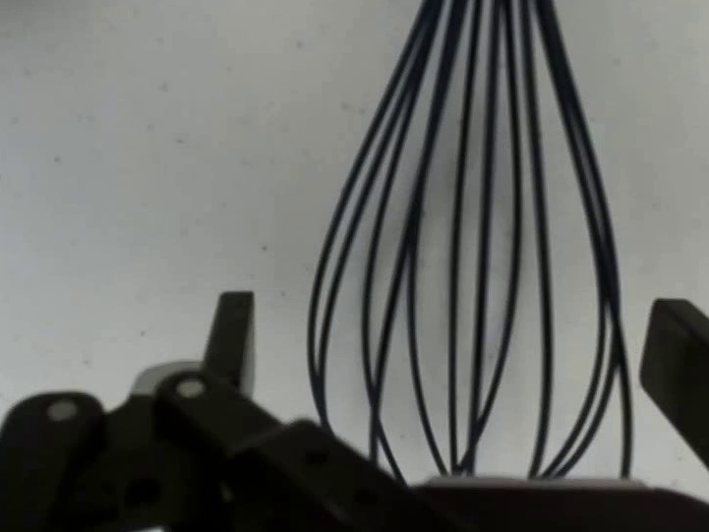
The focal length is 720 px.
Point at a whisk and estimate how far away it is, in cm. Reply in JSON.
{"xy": [485, 10], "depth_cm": 15.4}
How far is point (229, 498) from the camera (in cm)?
9.8
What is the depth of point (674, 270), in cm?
18.4
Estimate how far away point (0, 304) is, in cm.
18.0
